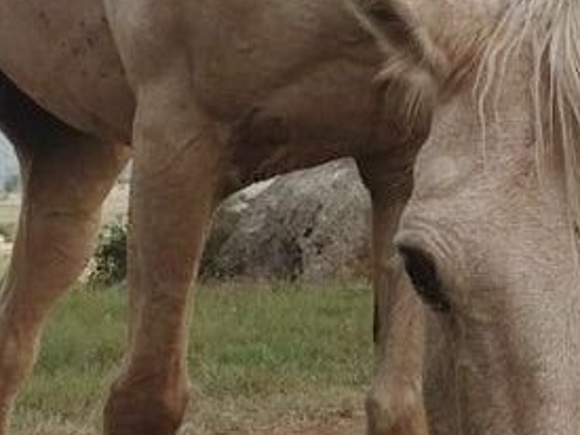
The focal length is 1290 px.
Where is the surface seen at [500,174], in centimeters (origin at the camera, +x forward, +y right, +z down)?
(177, 29, -6)

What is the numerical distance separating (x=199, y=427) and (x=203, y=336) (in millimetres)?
2671

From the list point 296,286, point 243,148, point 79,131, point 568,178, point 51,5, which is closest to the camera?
point 568,178

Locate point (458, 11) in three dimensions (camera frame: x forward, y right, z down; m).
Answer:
(1.90, 0.25, -0.30)

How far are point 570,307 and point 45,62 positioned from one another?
2473 millimetres

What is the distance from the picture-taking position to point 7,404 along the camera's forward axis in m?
4.44

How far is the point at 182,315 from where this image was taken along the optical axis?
320cm

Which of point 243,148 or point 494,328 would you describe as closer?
point 494,328

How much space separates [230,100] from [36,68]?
113cm

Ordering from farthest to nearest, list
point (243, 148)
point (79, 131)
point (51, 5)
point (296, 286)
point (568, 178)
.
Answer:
point (296, 286) > point (79, 131) > point (51, 5) > point (243, 148) > point (568, 178)

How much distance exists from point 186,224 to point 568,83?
1.46 meters

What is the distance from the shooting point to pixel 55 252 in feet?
15.5

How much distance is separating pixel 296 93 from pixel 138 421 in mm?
969

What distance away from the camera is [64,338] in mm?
9006

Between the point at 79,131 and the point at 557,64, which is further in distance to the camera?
the point at 79,131

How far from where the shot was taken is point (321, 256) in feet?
47.1

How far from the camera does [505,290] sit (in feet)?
5.56

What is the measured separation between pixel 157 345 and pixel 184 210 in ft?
1.20

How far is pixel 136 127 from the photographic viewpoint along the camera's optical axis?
124 inches

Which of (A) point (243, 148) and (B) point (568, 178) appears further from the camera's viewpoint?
(A) point (243, 148)

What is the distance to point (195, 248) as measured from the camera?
3.11 meters

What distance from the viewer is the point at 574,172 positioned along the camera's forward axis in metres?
1.71

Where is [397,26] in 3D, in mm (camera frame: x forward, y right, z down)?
(1915, 160, -281)
